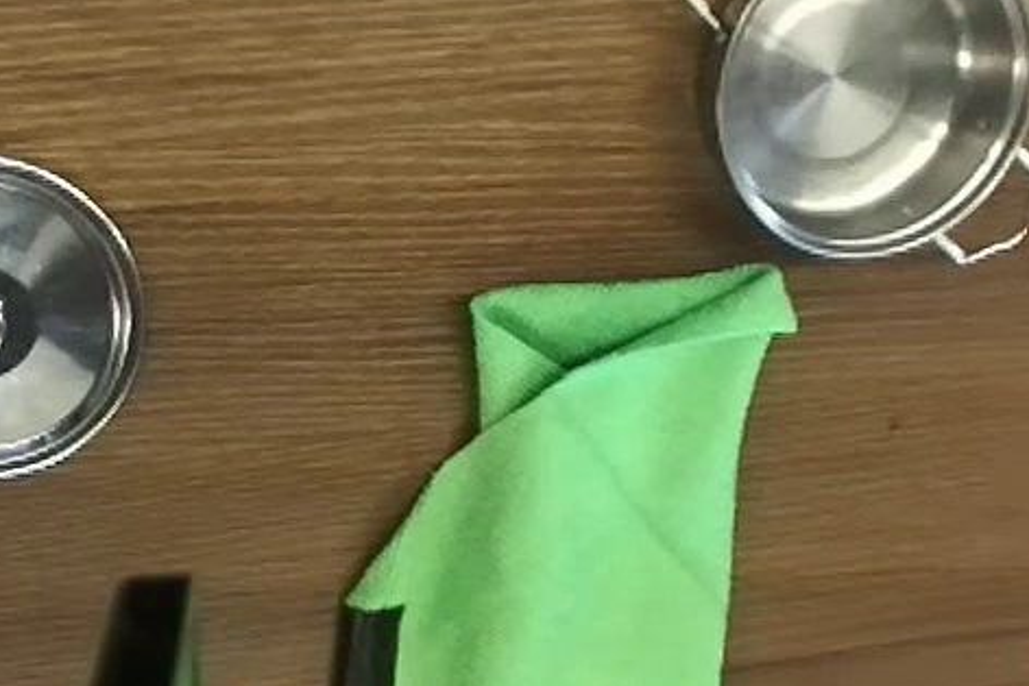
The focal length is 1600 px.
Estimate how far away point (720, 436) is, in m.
0.491
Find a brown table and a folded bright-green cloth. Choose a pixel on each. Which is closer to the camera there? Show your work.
Brown table: at (277, 57), depth ≈ 45.3 cm
Folded bright-green cloth: at (583, 602), depth ≈ 51.5 cm
Compare the depths: 45.3 < 51.5
Closer to the camera: brown table
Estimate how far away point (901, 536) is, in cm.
54.1
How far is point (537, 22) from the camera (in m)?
0.460
